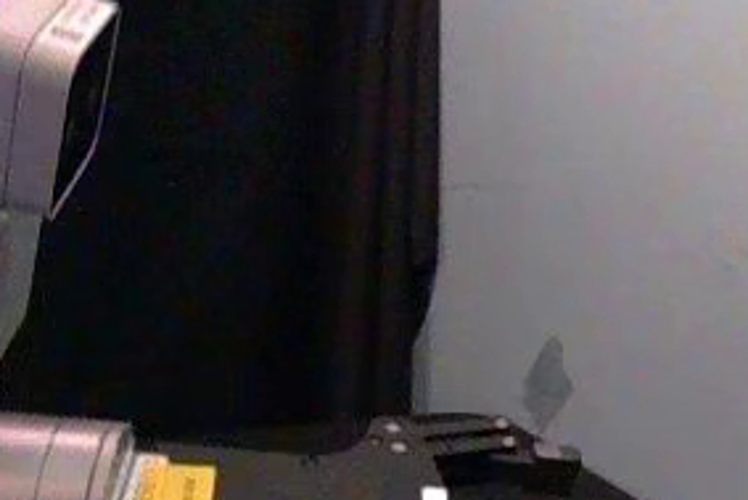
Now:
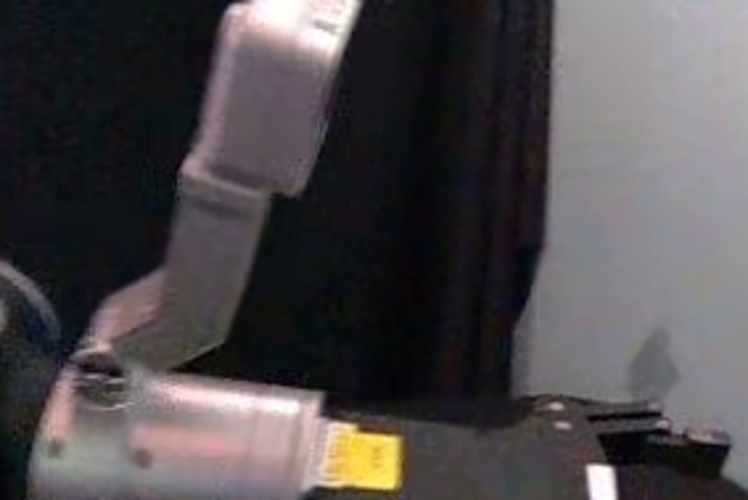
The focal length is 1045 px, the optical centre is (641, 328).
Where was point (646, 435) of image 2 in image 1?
[489, 453]
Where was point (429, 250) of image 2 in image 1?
[319, 267]
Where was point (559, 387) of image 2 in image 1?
[454, 404]
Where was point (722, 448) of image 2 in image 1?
[572, 463]
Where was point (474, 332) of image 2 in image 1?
[368, 350]
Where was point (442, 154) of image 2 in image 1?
[329, 169]
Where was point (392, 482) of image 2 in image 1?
out of view
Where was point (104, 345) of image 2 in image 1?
out of view
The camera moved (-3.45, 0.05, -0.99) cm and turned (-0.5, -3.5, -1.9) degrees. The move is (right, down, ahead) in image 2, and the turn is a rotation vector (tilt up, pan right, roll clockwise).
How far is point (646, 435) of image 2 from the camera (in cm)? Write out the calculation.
Same point in image 1: (489, 453)
Lens distortion: small
Corrected for the turn = (489, 453) rotated by (0.5, 3.5, 1.9) degrees = (550, 439)
Shift in x = 550 − 646 = -96 px
Pixels from centre = 550 − 641 = -91 px
Depth = (focal length × move right − pixels from centre × move ahead) ÷ shift = (1045 × (-3.45) − (-91) × (-0.99)) ÷ (-96) = (-3605.25 − 90.09) ÷ (-96) = -3695.34 ÷ (-96) = 38.5 cm
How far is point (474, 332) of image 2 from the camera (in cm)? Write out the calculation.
Same point in image 1: (368, 350)
Lens distortion: small
Corrected for the turn = (368, 350) rotated by (0.5, 3.5, 1.9) degrees = (435, 333)
Shift in x = 435 − 474 = -39 px
Pixels from centre = 435 − 641 = -206 px
Depth = (focal length × move right − pixels from centre × move ahead) ÷ shift = (1045 × (-3.45) − (-206) × (-0.99)) ÷ (-39) = (-3605.25 − 203.94) ÷ (-39) = -3809.19 ÷ (-39) = 97.7 cm
